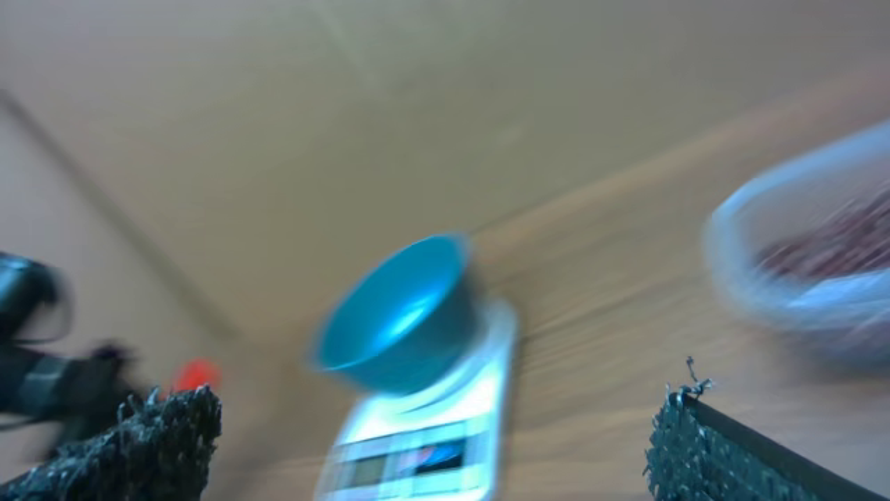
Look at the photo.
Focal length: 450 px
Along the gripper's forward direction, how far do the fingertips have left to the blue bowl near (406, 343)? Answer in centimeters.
Approx. 20.3 cm
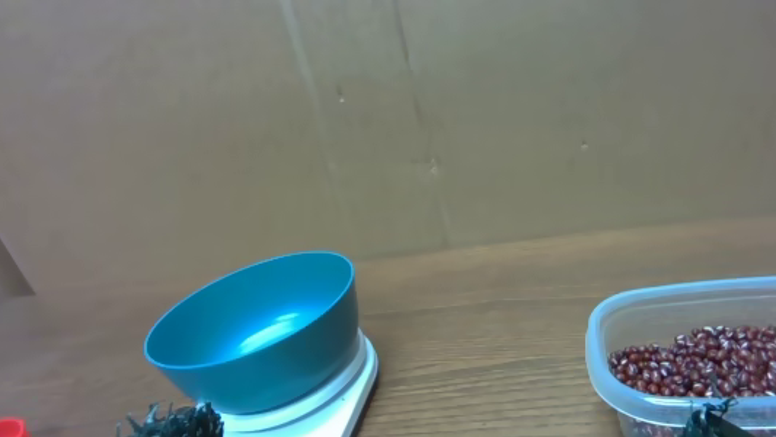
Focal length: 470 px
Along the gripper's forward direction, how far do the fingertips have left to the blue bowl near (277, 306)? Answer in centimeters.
Approx. 32.3 cm
